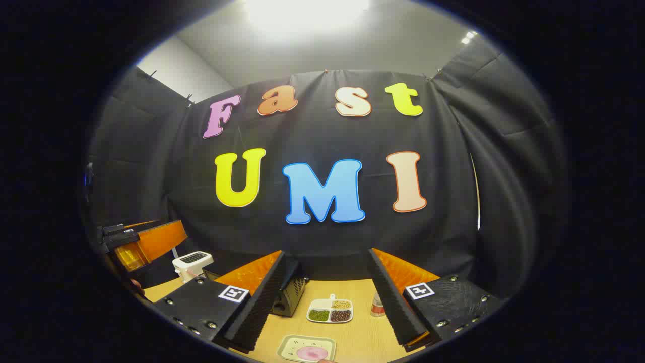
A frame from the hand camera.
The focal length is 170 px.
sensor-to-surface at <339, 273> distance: 614 mm
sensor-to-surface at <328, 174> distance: 625 mm
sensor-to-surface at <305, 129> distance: 653 mm
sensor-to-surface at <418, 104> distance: 578 mm
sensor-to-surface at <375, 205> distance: 592 mm
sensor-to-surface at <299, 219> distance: 631 mm
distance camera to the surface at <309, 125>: 652 mm
